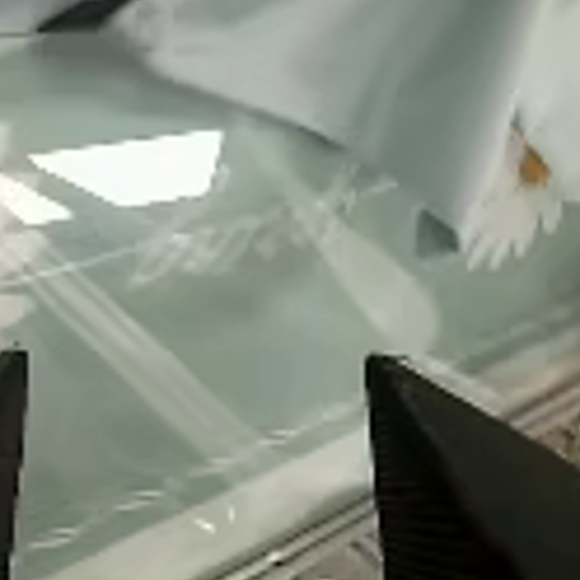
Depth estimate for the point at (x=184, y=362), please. 366mm
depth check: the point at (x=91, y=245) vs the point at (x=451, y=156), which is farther the point at (x=451, y=156)
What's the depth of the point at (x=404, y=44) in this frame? 362mm
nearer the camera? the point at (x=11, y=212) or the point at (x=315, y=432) the point at (x=11, y=212)
